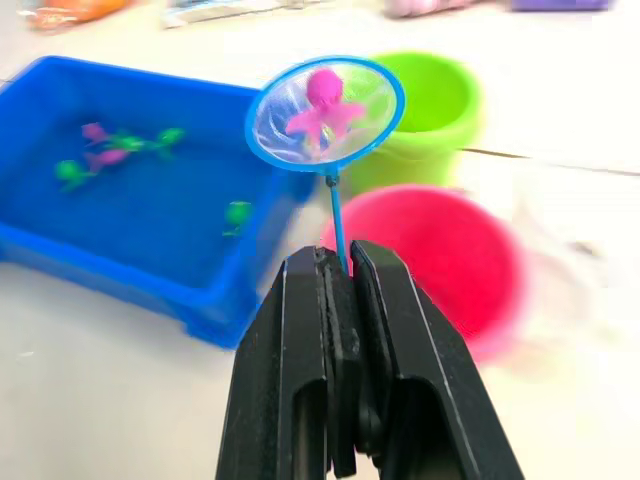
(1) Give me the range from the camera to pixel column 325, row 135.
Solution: 17.7 cm
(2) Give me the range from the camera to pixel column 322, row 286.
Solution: 7.3 cm
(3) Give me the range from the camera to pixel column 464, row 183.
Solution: 36.4 cm
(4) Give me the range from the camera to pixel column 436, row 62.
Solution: 31.4 cm
